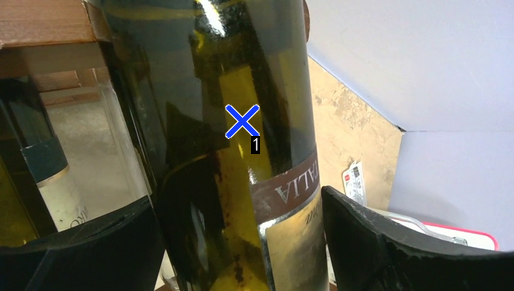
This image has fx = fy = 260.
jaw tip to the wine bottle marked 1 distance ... 79 millimeters
